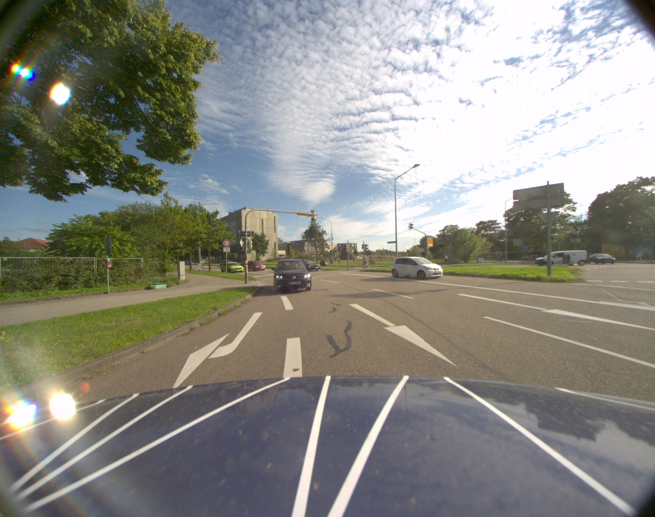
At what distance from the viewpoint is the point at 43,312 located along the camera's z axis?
773cm

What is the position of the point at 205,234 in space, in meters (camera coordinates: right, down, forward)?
(-15.71, -3.43, 29.27)

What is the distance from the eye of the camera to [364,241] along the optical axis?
95.3 feet

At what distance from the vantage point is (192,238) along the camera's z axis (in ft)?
83.8

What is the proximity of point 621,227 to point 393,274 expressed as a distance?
6111cm

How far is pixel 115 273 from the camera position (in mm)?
15284

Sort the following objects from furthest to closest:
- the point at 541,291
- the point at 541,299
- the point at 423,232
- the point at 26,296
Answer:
1. the point at 423,232
2. the point at 26,296
3. the point at 541,291
4. the point at 541,299

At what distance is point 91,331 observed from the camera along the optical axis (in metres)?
5.69

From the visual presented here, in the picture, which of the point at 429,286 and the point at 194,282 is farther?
the point at 194,282

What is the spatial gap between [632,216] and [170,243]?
251 ft

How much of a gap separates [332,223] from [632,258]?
5121 centimetres

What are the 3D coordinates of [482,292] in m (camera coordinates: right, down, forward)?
(6.62, 1.34, 9.90)

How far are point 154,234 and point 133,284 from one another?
251 inches

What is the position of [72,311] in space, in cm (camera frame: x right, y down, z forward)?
(-881, 172, 792)

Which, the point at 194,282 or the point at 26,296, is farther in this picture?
the point at 194,282

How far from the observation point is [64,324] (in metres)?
6.29

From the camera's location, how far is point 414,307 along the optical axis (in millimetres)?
7562

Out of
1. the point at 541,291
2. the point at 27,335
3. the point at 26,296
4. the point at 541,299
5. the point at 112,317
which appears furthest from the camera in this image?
the point at 26,296

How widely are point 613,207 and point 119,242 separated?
7746 cm

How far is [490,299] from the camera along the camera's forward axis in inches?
330

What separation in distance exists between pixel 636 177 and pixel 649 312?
65598 mm

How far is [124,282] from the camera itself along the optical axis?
1586 centimetres
